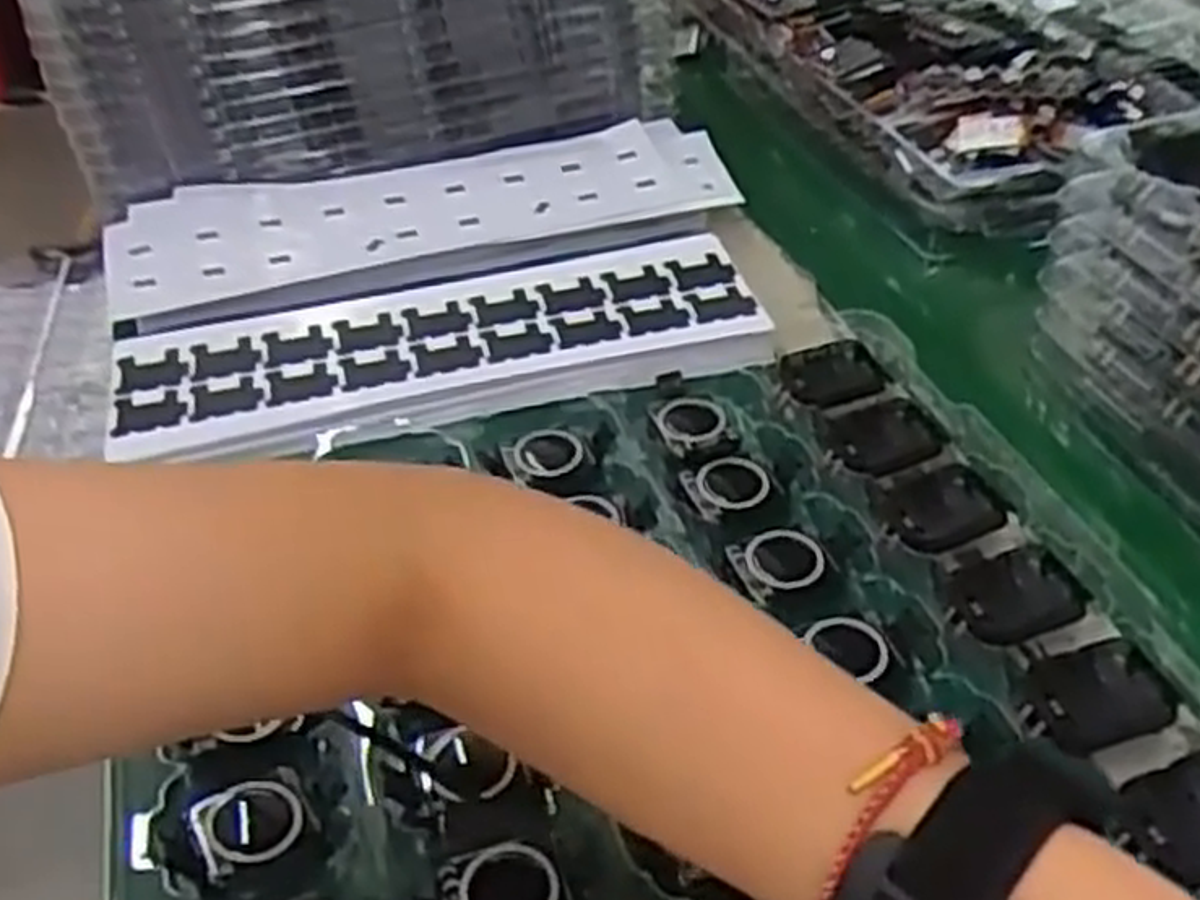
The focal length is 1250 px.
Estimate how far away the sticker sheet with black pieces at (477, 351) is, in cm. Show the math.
Opposite edges: (109, 408), (752, 291)
Physical size ≈ 30.8 cm
Size in the image = √((752 - 109)² + (408 - 291)²) = 654 px
Distance from the camera = focal length · physical size / size in the image = 1250 · 30.8 / 654 = 58.9 cm
